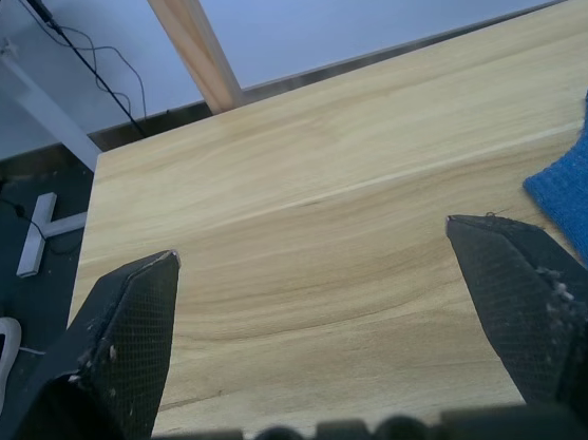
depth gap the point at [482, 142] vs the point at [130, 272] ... 6.9 inches
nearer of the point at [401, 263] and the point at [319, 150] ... the point at [401, 263]
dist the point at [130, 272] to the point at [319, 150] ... 8.7 inches
